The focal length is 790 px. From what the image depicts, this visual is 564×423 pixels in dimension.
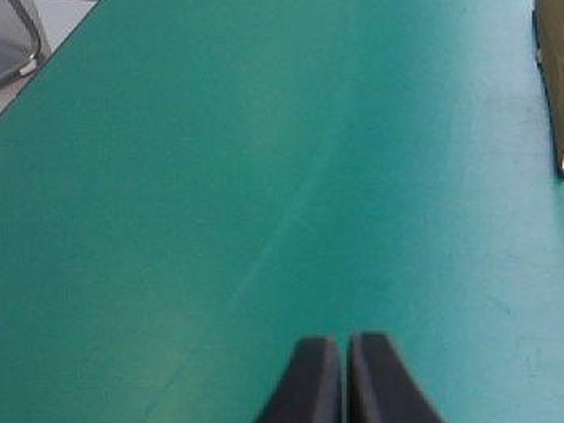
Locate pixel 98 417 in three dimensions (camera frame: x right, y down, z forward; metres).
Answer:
(-0.072, 0.081, 0.320)

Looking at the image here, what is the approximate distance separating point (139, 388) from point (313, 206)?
4.94 inches

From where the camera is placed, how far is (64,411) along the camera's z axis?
1.064 feet

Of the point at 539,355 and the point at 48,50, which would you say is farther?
the point at 48,50

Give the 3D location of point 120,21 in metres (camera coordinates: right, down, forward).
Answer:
(-0.111, -0.132, 0.554)

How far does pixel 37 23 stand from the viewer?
2056 millimetres

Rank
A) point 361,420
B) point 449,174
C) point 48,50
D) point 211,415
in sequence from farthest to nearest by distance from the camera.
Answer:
point 48,50 > point 449,174 > point 211,415 > point 361,420

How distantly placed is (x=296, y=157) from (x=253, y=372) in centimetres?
14.0

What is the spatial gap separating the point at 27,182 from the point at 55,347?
0.118 metres

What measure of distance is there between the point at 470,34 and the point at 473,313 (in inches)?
9.27

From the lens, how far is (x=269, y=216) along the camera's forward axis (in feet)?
1.298

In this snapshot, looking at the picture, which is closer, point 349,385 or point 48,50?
point 349,385

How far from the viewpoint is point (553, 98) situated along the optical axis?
440 mm

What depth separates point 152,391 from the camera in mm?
326

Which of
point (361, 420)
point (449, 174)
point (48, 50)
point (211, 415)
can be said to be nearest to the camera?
point (361, 420)

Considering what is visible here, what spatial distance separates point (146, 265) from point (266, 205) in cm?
6.7

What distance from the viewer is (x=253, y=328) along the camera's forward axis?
1.130ft

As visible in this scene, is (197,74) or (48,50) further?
(48,50)

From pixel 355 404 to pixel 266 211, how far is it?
0.994 ft

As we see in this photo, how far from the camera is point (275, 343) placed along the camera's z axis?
0.337 meters

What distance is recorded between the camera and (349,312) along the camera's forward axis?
1.134ft

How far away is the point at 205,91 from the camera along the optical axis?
482 millimetres

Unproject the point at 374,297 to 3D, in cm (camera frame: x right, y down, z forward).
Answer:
(4.1, 3.8, 35.0)
